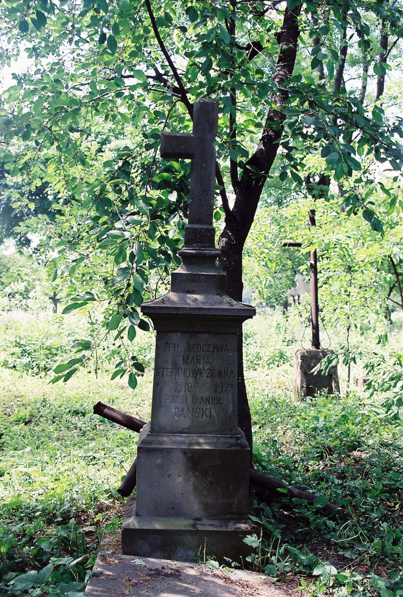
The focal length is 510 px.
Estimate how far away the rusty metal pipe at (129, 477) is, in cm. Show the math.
Edges: (136, 459), (118, 492)
Physical size ≈ 29.1 cm
Apparent size = sqrt((136 - 118)^2 + (492 - 459)^2) = 38 px
Depth = focal length * physical size / apparent size = 510 * 29.1 / 38 = 390.6 cm
